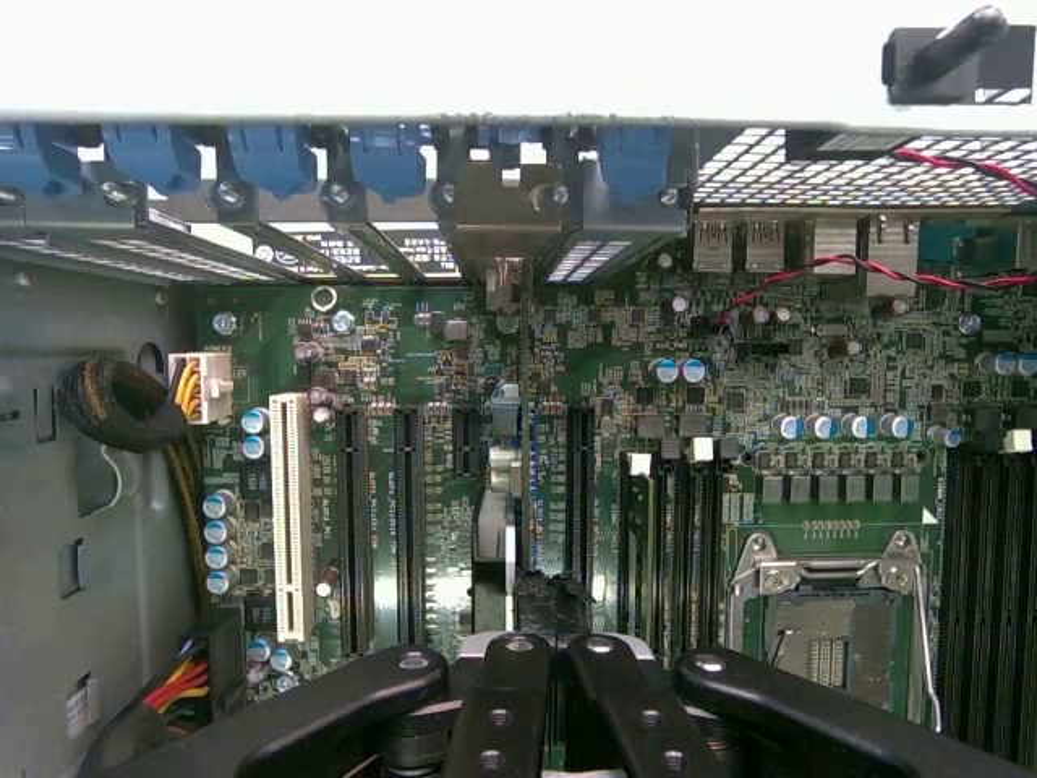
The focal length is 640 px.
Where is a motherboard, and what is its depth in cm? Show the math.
Location: (721, 474)
Edge pixels: (204, 461), (949, 491)
Size in pixels = √((949 − 204)² + (491 − 461)²) = 746 px
Actual size ≈ 27.6 cm
Distance = focal length × actual size / size in pixels = 640 × 27.6 / 746 = 23.7 cm
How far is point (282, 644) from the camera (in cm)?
23.0
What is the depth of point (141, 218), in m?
0.118
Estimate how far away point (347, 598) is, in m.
0.233
